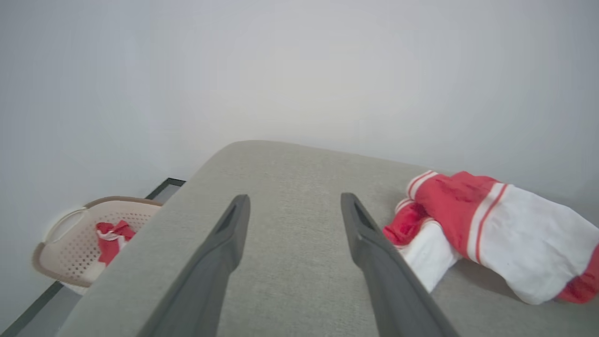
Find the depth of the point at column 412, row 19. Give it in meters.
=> Roughly 0.479 m.
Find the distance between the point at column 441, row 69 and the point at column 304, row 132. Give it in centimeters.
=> Roughly 36.9 cm.
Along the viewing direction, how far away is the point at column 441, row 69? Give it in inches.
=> Roughly 20.6 in.
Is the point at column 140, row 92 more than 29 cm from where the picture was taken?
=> Yes.
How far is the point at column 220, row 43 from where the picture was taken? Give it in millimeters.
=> Roughly 580 mm.
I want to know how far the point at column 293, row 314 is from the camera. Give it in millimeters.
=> Roughly 225 mm.
